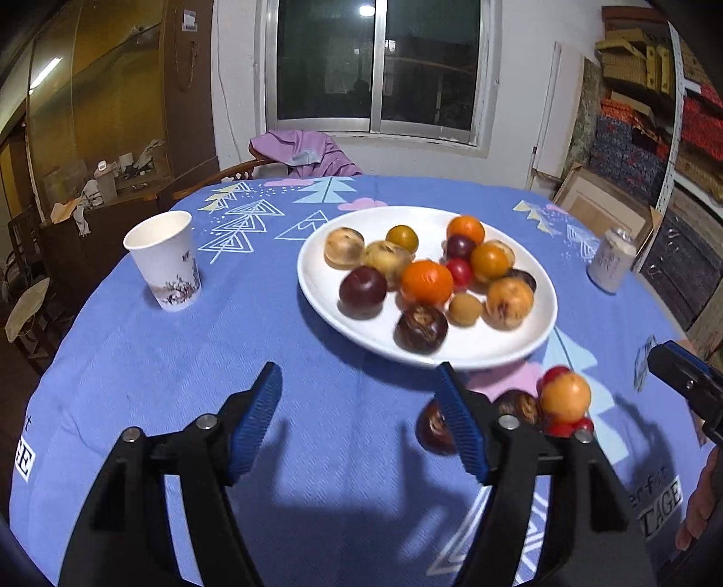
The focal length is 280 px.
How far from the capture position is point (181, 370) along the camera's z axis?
7.38 inches

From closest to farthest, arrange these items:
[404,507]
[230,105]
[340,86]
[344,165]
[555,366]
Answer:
[404,507], [555,366], [344,165], [230,105], [340,86]

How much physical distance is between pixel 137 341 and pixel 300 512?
0.211 m

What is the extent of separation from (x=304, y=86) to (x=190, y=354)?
145.4 cm

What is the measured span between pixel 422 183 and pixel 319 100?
1.069 meters

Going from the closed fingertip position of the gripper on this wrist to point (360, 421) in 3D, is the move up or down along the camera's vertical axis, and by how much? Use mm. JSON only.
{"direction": "down", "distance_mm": 47}

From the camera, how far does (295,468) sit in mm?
143

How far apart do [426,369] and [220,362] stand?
16.2cm

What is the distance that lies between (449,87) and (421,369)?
150.0 cm

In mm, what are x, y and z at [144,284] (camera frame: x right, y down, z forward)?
(-256, -16, 263)

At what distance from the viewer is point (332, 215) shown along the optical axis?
40.2 centimetres

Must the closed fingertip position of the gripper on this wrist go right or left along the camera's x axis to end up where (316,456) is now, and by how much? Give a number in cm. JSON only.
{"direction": "left", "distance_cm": 2.5}

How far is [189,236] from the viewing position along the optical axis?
218mm

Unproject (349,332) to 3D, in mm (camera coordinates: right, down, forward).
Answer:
(-5, 22, 180)

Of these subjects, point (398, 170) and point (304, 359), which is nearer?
point (304, 359)

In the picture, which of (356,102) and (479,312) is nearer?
(479,312)

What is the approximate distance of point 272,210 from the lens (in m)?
0.416

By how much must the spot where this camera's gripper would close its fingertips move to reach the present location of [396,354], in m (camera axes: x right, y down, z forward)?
(0.024, 0.000, 0.038)

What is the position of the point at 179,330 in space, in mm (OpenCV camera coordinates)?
(-165, 30, 219)

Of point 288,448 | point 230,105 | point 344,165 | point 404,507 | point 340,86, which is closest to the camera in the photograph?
point 404,507

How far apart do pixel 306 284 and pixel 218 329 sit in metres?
0.092

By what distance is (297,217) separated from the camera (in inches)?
15.62

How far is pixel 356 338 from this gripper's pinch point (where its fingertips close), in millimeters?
48

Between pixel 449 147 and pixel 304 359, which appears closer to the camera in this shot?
pixel 304 359

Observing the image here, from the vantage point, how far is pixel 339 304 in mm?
242

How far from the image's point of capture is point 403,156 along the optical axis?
124.2cm

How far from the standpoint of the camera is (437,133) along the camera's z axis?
1.238 m
